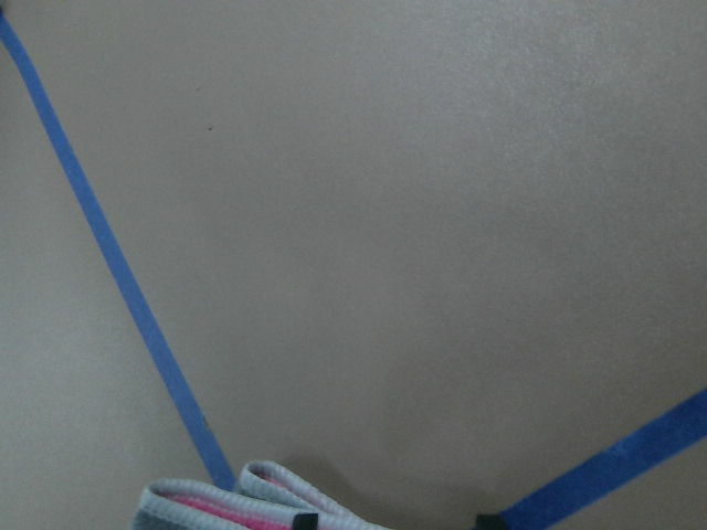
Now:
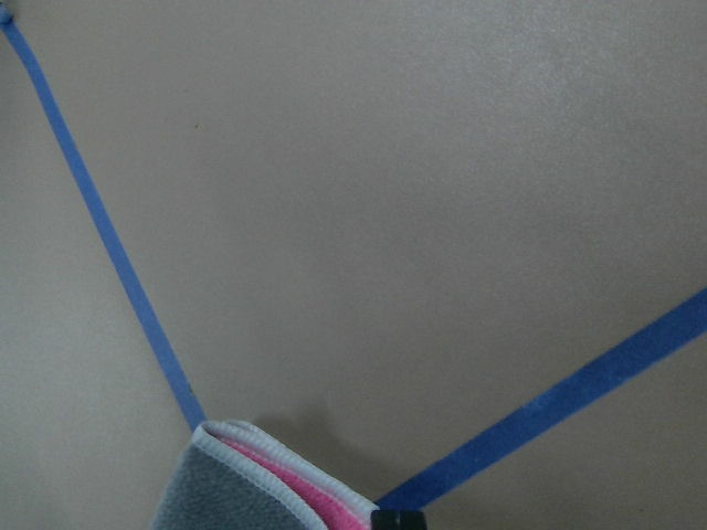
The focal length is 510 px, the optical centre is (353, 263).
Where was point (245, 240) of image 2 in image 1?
[268, 255]
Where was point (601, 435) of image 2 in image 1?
[700, 485]
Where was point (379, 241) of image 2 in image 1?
[426, 257]
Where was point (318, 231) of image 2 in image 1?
[354, 245]
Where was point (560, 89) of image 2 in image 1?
[640, 86]
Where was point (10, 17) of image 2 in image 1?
[0, 9]
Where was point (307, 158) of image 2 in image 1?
[340, 163]
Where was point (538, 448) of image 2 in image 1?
[623, 500]
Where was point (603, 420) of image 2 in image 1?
[702, 467]
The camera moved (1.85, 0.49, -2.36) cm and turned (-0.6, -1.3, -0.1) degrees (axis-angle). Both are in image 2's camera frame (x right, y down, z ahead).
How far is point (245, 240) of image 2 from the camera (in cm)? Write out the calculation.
In image 1: (268, 255)
Lens distortion: small
Without the rotation = (268, 255) rotated by (0.6, 1.3, 0.1) degrees = (280, 250)
Shift in x = 280 − 245 = 35 px
Pixels from centre = 280 − 353 = -73 px
Depth = (focal length × move right − pixels from centre × move ahead) / shift = (510 × 1.85 − (-73) × (-2.36)) / 35 = (943.5 − 172.28) / 35 = 771.22 / 35 = 22.0 cm
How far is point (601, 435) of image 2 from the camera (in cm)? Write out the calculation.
In image 1: (700, 485)
Lens distortion: small
Without the rotation = (700, 485) rotated by (0.6, 1.3, 0.1) degrees = (715, 483)
Shift in x = 715 − 601 = 114 px
Pixels from centre = 715 − 353 = 362 px
Depth = (focal length × move right − pixels from centre × move ahead) / shift = (510 × 1.85 − 362 × (-2.36)) / 114 = (943.5 − (-854.32)) / 114 = 1797.82 / 114 = 15.8 cm
